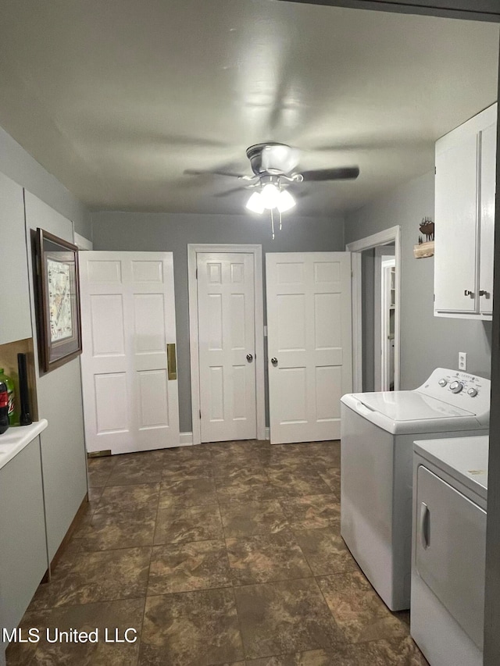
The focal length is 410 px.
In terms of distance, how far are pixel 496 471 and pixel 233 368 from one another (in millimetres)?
3692

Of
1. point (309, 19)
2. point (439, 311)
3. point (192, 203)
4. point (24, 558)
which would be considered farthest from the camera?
point (192, 203)

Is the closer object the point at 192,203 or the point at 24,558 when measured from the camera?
the point at 24,558

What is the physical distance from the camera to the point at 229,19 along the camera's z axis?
1309 mm

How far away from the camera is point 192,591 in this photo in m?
2.13

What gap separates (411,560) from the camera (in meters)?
1.89

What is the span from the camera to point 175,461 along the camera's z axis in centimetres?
390

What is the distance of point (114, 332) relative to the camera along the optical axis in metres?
3.96

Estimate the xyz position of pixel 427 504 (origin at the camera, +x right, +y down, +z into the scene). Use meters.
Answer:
(0.72, 0.69, 1.67)

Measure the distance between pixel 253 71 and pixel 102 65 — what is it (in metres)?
0.56

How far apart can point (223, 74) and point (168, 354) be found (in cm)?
287

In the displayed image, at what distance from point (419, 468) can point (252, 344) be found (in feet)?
8.98

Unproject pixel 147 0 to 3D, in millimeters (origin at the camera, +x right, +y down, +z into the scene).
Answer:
(-304, -986, 1227)

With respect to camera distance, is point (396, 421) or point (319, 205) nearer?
point (396, 421)

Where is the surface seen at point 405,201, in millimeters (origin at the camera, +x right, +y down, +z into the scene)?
(1180, -998, 3148)

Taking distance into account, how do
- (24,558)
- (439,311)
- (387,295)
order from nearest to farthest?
(24,558), (439,311), (387,295)

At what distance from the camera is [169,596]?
6.89ft

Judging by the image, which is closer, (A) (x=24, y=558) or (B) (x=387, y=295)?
(A) (x=24, y=558)

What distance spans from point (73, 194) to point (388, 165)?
242 centimetres

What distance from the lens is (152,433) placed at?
412cm

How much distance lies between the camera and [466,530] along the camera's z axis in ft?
4.67

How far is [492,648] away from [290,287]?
3.60 m

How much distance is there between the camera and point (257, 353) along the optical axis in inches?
171
